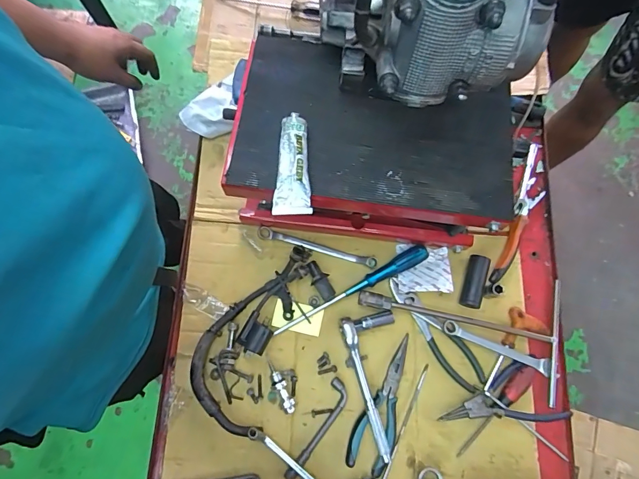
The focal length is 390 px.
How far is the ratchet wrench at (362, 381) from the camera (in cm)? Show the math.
Opposite edges: (345, 317), (387, 464)
Real span parallel to the image plane: about 21.7 cm
Apparent span = sqrt((387 - 345)^2 + (464 - 317)^2) = 153 px
Depth = focal length * real span / apparent span = 390 * 21.7 / 153 = 55.3 cm
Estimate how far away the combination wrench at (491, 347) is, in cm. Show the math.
Opposite edges: (443, 323), (550, 369)
Real span parallel to the image plane: about 17.4 cm
Apparent span = sqrt((550 - 443)^2 + (369 - 323)^2) = 116 px
Depth = focal length * real span / apparent span = 390 * 17.4 / 116 = 58.5 cm
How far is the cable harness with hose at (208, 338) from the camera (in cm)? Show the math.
Opposite edges: (300, 247), (222, 427)
Real span parallel to the image plane: about 28.5 cm
Apparent span = sqrt((300 - 222)^2 + (427 - 247)^2) = 196 px
Depth = focal length * real span / apparent span = 390 * 28.5 / 196 = 56.7 cm
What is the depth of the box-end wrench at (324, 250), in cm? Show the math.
Opposite edges: (258, 231), (377, 263)
Real span parallel to the image plane: about 19.5 cm
Apparent span = sqrt((377 - 258)^2 + (263 - 231)^2) = 123 px
Depth = focal length * real span / apparent span = 390 * 19.5 / 123 = 61.8 cm
